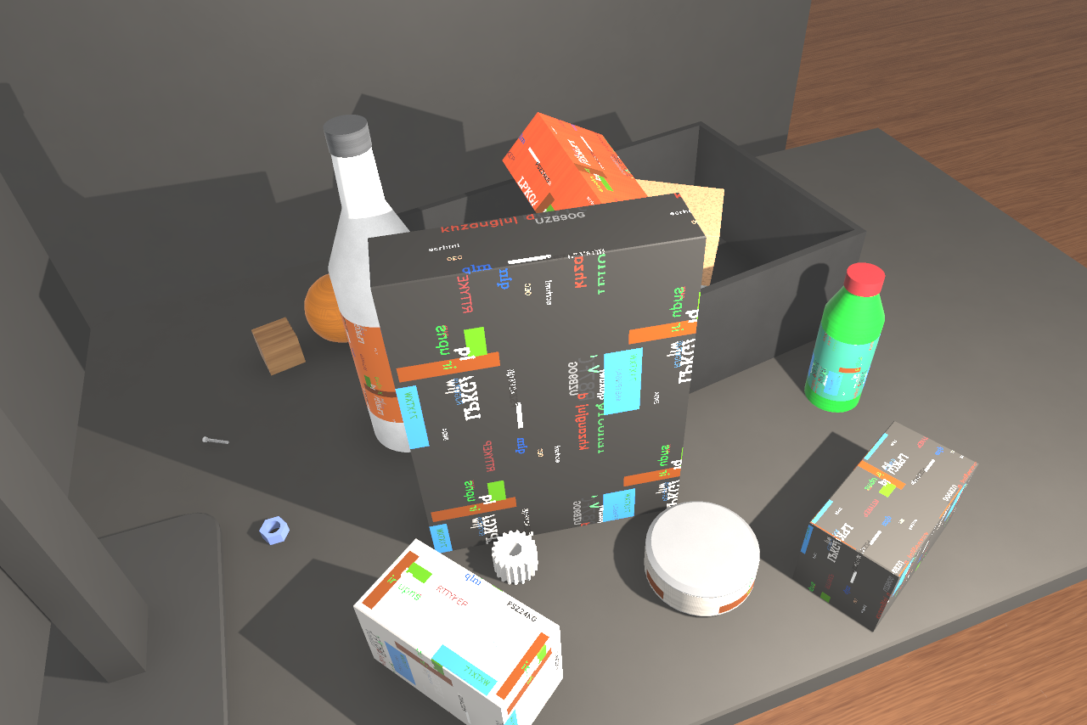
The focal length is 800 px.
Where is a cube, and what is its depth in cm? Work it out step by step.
Position in the image: (278, 345)
Opposite edges: (269, 323), (288, 369)
Size in the image = √((288 − 269)² + (369 − 323)²) = 50 px
Real size ≈ 5.0 cm
Depth = focal length × real size / size in the image = 800 × 5.0 / 50 = 80.0 cm
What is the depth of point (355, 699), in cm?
56.0
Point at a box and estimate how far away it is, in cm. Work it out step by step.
Position in the image: (461, 639)
Opposite edges: (375, 582), (547, 699)
Size in the image = √((547 − 375)² + (699 − 582)²) = 208 px
Real size ≈ 14.0 cm
Depth = focal length × real size / size in the image = 800 × 14.0 / 208 = 53.8 cm
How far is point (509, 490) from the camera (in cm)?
60.6
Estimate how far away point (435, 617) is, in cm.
52.1
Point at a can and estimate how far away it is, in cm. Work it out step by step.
Position in the image: (701, 558)
Opposite edges: (646, 544), (756, 572)
Size in the image = √((756 − 646)² + (572 − 544)²) = 114 px
Real size ≈ 8.2 cm
Depth = focal length × real size / size in the image = 800 × 8.2 / 114 = 57.5 cm
